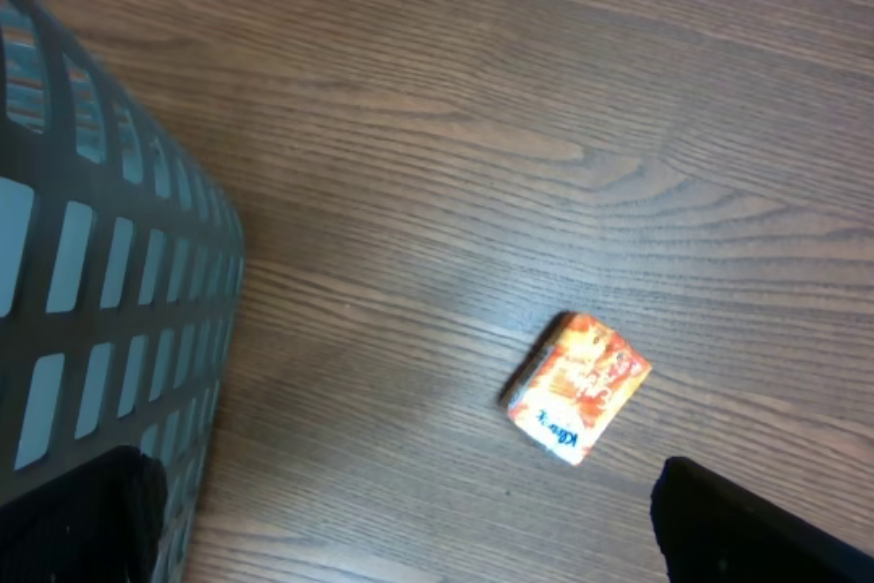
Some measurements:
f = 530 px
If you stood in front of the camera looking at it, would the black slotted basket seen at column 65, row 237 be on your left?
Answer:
no
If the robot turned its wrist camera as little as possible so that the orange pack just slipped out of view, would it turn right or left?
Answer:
left
